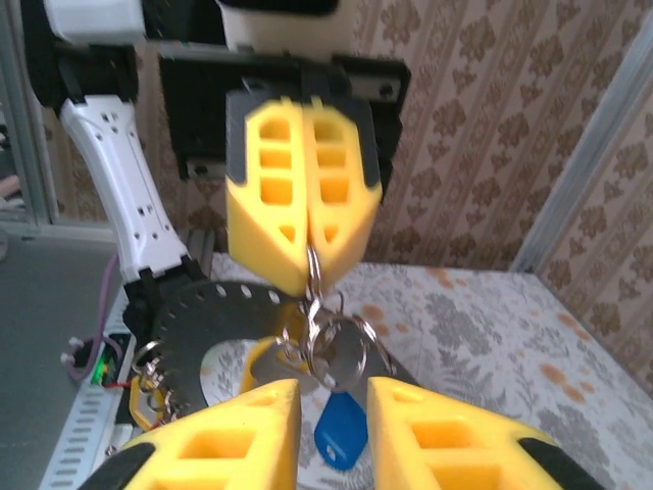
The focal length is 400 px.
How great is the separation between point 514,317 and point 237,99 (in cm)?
74.4

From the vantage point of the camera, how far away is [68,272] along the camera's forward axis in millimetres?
612

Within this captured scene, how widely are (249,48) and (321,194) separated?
7.9 cm

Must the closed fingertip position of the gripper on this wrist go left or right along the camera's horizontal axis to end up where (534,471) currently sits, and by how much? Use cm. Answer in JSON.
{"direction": "right", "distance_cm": 2.8}

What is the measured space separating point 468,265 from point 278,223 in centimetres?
90.7

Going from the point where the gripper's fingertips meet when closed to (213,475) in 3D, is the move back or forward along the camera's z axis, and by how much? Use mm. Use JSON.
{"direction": "back", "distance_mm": 36}

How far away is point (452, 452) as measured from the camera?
0.06 metres

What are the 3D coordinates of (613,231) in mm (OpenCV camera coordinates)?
(555, -26, 770)

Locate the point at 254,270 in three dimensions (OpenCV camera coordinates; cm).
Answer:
(-2.5, 0.9, 13.5)

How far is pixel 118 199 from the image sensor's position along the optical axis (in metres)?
0.42

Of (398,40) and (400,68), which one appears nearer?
(400,68)

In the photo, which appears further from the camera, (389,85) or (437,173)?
(437,173)

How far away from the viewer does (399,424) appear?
0.224ft

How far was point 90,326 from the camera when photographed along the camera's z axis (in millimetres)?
536

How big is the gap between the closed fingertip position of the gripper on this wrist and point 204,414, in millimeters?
32

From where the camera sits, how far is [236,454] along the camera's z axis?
72 mm

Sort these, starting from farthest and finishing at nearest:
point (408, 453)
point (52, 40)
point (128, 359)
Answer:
point (128, 359) → point (52, 40) → point (408, 453)

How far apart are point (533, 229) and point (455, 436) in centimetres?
96.0

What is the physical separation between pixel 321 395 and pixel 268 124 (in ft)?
1.48

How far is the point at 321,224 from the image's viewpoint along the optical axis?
0.408 feet

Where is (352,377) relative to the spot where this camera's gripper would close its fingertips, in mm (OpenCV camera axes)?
(6, 6, 31)

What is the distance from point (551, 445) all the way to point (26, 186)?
2.655 ft

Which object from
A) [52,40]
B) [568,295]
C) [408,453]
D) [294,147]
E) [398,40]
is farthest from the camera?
[568,295]

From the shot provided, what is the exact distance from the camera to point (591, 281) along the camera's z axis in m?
0.81

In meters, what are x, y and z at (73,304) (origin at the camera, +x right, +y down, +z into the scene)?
(-0.364, 0.085, 0.562)

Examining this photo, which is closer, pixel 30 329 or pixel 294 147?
pixel 294 147

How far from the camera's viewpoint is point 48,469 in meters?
0.39
